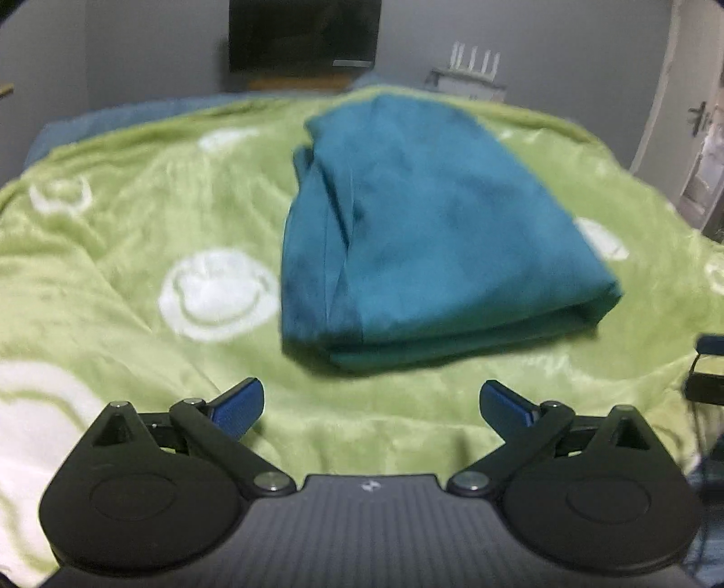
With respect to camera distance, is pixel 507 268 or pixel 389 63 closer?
pixel 507 268

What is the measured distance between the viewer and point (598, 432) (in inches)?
2.71

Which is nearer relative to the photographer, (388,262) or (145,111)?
(388,262)

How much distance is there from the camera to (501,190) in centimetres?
27.7

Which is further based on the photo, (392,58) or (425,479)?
(392,58)

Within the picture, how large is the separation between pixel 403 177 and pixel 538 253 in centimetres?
13.9

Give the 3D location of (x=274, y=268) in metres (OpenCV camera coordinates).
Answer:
(-0.084, -0.028, 0.298)

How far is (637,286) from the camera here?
327 mm

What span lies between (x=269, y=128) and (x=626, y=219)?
0.656 m

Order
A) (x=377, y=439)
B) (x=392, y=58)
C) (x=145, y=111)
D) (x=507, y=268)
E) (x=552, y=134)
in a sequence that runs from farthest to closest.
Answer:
(x=392, y=58) → (x=552, y=134) → (x=145, y=111) → (x=507, y=268) → (x=377, y=439)

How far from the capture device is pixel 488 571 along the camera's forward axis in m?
0.034

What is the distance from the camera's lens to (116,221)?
0.308m

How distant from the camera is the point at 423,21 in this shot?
1.377m

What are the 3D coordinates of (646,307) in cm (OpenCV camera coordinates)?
(35.0, 1.1, 30.5)

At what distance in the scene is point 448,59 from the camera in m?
1.542

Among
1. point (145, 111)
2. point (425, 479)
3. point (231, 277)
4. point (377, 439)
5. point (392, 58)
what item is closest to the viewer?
point (425, 479)

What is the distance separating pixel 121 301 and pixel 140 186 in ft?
0.737

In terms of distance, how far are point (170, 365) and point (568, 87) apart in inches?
98.70

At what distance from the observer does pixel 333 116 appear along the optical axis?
0.371m

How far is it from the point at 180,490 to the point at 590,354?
0.325 meters

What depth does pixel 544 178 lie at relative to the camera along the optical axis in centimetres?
48.0

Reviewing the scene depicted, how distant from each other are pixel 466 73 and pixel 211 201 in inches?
73.95

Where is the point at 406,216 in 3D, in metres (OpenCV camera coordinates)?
(0.033, -0.066, 0.263)
